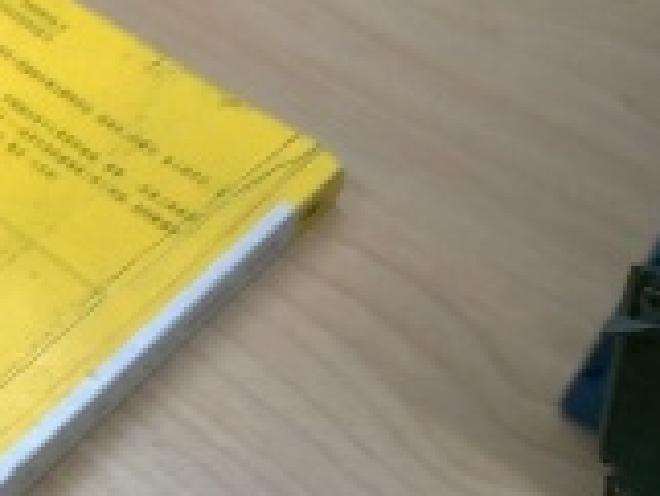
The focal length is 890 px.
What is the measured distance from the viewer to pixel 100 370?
0.603 ft

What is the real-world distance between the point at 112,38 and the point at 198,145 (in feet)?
0.156

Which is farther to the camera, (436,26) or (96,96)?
(436,26)

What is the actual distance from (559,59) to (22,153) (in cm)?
16.6

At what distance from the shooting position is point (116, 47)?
0.805ft

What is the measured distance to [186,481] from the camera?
184 mm

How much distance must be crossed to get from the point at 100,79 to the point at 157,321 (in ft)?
0.264

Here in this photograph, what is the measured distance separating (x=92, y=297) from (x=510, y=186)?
118mm

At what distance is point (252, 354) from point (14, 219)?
0.065 metres

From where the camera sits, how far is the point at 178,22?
0.925 feet

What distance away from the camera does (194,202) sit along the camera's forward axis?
0.215 meters

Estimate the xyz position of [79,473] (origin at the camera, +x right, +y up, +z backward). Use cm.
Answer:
(-5.3, -4.8, -18.1)

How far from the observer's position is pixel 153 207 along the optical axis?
21.2 cm

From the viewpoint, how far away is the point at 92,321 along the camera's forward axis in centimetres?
19.0

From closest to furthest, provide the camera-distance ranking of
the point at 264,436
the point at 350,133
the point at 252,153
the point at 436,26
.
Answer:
the point at 264,436 → the point at 252,153 → the point at 350,133 → the point at 436,26

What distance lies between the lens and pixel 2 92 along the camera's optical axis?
0.755 feet

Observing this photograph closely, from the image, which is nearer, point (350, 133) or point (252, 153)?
point (252, 153)

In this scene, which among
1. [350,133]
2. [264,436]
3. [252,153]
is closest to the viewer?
[264,436]

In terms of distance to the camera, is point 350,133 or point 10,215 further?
point 350,133

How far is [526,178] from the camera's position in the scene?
253 millimetres

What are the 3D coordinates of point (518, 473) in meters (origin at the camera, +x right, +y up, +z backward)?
(0.038, -0.047, -0.196)

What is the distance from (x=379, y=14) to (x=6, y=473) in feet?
0.628

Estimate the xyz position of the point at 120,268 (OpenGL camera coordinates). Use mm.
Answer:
(-48, -5, -200)
